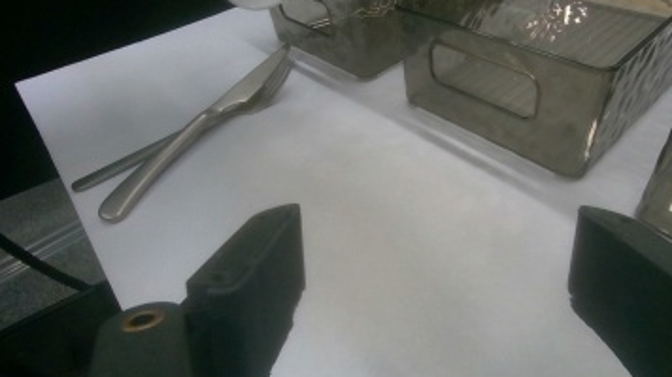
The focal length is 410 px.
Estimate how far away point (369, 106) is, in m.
0.333
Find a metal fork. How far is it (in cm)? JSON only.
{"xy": [248, 95], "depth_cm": 34.4}
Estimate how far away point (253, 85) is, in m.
0.351
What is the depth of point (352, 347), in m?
0.193
